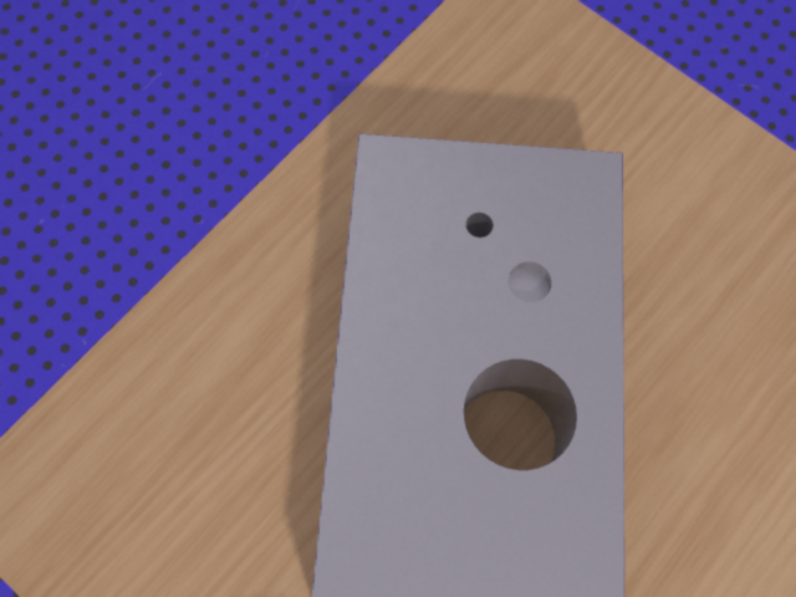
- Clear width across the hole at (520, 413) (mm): 47 millimeters
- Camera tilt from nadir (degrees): 20 degrees
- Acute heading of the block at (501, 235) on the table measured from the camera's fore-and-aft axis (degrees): 3 degrees
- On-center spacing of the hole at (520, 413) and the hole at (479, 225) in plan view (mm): 86 millimeters
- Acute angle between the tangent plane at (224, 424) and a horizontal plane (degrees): 0 degrees
